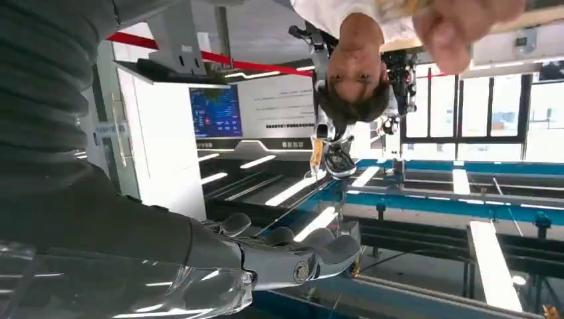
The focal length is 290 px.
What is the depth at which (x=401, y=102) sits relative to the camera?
13.543 ft

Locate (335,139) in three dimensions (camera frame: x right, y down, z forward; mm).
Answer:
(349, -143, 1893)

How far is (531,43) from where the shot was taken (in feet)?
7.153

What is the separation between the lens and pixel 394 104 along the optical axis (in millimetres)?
4148

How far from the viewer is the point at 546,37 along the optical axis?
2.127 m

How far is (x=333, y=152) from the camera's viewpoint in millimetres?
2102

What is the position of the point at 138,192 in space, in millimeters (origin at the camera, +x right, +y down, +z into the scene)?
(-1737, 371, 3451)

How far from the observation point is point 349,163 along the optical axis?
2.111 metres

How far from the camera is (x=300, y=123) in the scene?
27.574 ft

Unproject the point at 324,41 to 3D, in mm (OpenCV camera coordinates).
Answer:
(257, -725, 1730)

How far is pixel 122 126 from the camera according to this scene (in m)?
3.262

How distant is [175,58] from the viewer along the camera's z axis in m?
1.358
